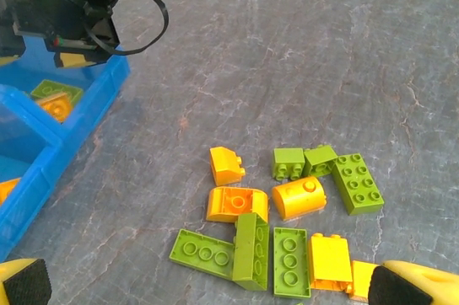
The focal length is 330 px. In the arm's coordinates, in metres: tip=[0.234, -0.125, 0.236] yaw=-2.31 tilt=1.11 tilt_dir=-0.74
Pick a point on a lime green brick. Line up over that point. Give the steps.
Lime green brick: at (251, 252)
Spot straight below the gripper: below the picture
Gap right in the picture ≈ 0.033 m
Gap up in the picture ≈ 0.078 m
Picture right, in the arm's axes = (cos(yaw), sin(yaw)) = (cos(-2.31), sin(-2.31)) = (-0.674, -0.739)
Picture up, in the arm's axes = (-sin(yaw), cos(yaw)) = (0.739, -0.674)
Move = gap right × picture right + gap up × picture up = 0.033 × (-0.674, -0.739) + 0.078 × (0.739, -0.674) = (0.035, -0.077) m
Target = tip + move = (0.234, -0.125) + (0.035, -0.077) = (0.269, -0.202) m
Length of the move = √(0.035² + (-0.077)²) = 0.085 m
Lined up already (within 0.02 m)? 0.085 ≥ 0.02, so no
